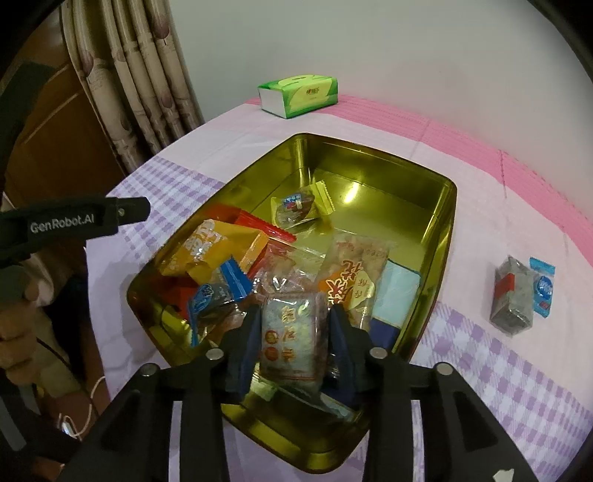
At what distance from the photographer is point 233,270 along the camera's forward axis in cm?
14.6

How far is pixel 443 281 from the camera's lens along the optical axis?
160 mm

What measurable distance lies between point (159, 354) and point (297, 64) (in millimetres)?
640

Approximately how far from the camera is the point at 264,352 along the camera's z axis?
10.1 cm

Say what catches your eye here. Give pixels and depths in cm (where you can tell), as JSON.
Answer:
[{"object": "clear-wrapped square cake", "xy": [293, 334]}, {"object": "gold tin", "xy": [437, 237]}, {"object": "tall printed rice-cracker bag", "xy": [356, 274], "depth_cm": 13.6}]

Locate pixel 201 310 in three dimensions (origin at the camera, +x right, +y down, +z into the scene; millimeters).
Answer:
(-59, 36, 132)

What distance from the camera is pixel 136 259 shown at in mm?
210

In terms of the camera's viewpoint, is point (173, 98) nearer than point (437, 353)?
No

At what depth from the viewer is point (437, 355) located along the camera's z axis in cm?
12.8

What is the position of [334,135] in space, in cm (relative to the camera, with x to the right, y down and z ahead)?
(5.8, -17.5, 30.8)

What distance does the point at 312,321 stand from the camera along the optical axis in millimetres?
100

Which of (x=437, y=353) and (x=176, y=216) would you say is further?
(x=176, y=216)

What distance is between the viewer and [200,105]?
0.807 meters

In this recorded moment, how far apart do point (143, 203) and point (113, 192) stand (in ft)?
0.981

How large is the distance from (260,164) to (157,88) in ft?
2.899

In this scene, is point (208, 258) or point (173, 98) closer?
point (208, 258)

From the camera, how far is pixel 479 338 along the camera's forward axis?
0.127 metres

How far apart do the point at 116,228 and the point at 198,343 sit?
0.301 feet
